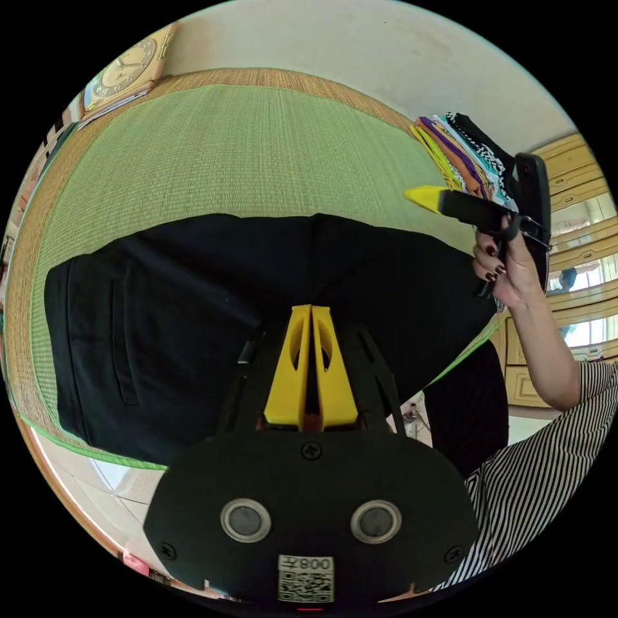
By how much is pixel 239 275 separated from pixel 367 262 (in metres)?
0.202

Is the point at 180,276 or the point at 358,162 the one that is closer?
the point at 180,276

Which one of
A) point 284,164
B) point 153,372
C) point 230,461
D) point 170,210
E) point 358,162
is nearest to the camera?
point 230,461

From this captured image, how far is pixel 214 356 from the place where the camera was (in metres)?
0.188

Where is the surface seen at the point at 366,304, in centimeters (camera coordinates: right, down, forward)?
(8.7, -1.6, 27.4)

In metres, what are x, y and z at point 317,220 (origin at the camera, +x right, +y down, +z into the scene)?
(0.010, -0.146, 0.256)

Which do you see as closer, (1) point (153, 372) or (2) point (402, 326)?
(1) point (153, 372)

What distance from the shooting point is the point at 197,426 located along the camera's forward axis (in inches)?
6.78

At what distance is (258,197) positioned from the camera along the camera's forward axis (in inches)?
9.91

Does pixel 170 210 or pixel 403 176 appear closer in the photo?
pixel 170 210

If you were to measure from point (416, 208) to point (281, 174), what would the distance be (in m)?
0.363

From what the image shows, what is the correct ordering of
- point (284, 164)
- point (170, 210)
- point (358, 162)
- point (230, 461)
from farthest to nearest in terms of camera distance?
point (358, 162)
point (284, 164)
point (170, 210)
point (230, 461)

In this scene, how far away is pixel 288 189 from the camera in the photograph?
0.890 feet

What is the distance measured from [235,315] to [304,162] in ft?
1.083

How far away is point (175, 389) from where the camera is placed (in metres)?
0.168

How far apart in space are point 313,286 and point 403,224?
29.6 cm

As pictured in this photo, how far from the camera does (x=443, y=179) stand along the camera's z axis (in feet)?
1.750

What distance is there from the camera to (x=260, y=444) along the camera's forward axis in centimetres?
4.9

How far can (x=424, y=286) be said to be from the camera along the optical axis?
31.7cm

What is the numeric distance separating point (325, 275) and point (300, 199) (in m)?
0.149

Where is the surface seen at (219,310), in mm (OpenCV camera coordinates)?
(-109, -6, 200)

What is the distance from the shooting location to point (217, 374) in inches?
7.40

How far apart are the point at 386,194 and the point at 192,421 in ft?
1.856
